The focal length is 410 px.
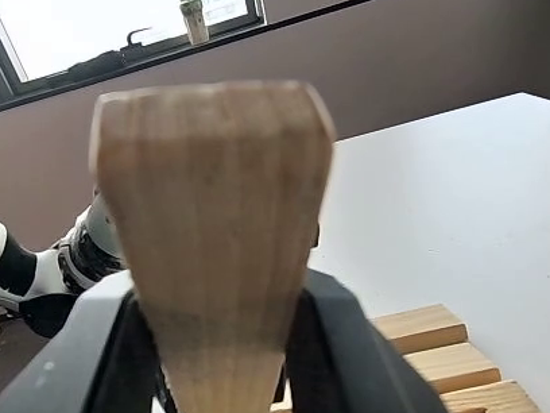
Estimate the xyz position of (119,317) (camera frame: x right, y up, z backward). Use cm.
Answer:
(-2.8, -2.0, -7.0)

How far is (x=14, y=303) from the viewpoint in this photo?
0.375 metres

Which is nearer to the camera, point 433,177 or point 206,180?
point 206,180

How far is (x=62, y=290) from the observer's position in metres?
0.376

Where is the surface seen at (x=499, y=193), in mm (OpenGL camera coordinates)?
(295, 14, -579)

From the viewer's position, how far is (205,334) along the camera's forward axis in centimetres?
8.1

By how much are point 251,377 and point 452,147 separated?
0.724 metres

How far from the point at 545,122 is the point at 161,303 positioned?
83.3cm

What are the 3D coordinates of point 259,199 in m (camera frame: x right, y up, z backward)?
(-0.002, 0.001, -0.061)

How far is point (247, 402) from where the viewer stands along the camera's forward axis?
0.357ft

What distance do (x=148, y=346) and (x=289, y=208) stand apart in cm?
4.2

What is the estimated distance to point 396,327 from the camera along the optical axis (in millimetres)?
377

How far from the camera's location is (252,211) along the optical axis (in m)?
0.063

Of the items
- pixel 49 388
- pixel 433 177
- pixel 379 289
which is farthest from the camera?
pixel 433 177

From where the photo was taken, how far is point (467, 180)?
2.063 feet

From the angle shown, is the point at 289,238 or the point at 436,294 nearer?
the point at 289,238

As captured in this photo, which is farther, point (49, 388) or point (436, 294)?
point (436, 294)

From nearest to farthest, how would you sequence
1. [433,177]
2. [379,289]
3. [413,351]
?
1. [413,351]
2. [379,289]
3. [433,177]

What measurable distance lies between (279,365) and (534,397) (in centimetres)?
30.9

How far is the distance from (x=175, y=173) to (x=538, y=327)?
41.3 centimetres

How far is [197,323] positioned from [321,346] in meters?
0.025

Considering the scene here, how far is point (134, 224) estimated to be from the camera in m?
0.061

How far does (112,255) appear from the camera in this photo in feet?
1.115
